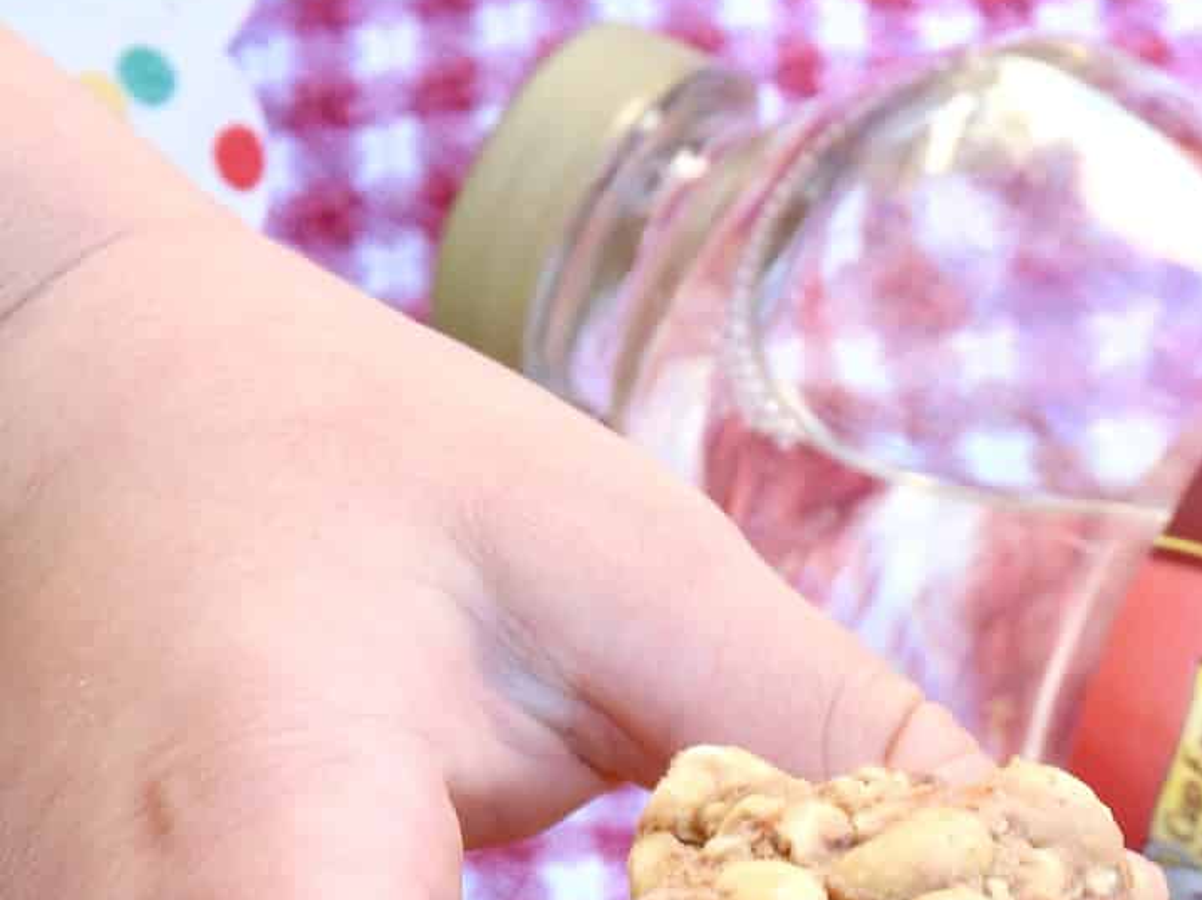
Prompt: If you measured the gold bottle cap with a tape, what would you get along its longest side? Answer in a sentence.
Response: The true length of the gold bottle cap, not its pixel size, is 3 cm.

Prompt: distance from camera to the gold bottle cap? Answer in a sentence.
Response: The scene depth at the gold bottle cap is 46 cm.

